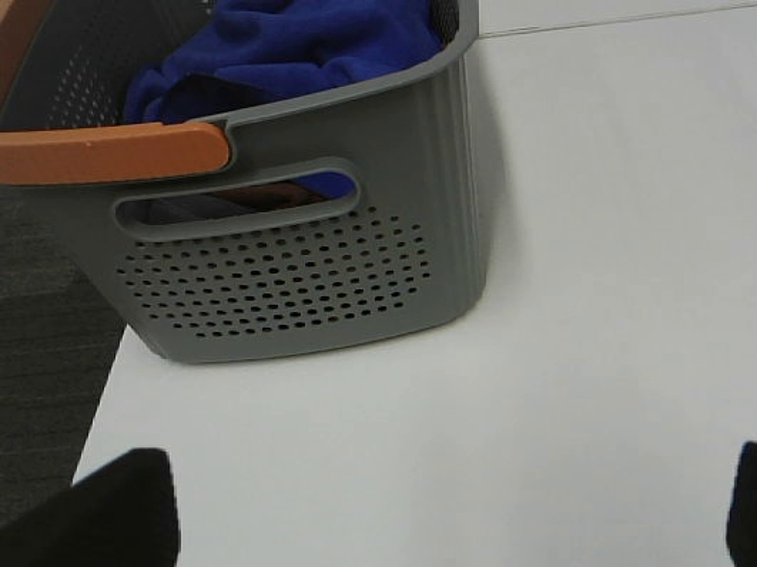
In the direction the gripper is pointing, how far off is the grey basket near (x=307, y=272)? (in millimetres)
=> Still 274 millimetres.
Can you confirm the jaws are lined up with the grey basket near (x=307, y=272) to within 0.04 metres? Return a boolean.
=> False
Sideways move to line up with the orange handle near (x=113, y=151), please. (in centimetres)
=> For the orange handle near (x=113, y=151): 14.5 centimetres left.
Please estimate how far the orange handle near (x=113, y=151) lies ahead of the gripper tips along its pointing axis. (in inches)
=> 8.4 inches forward.
